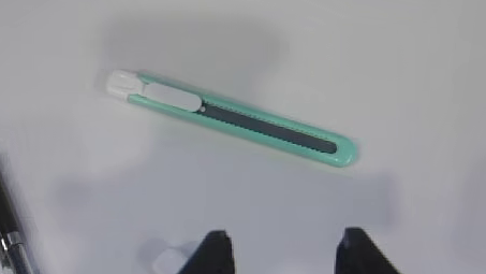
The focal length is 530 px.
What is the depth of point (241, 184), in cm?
26.0
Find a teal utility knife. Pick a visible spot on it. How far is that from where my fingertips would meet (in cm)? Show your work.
Where the fingertips would meet: at (281, 244), depth ≈ 12.1 cm
Teal utility knife: at (171, 98), depth ≈ 26.1 cm
Forward = object depth − fingertip depth = 26.1 − 12.1 = 14.0 cm
Right of the fingertips ≈ -5.6 cm
Down from the fingertips ≈ -4.3 cm
Distance = √(forward² + right² + down²) = √(14.0² + (-5.6)² + (-4.3)²) = 15.7 cm
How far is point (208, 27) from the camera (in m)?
0.28
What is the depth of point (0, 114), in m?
0.27
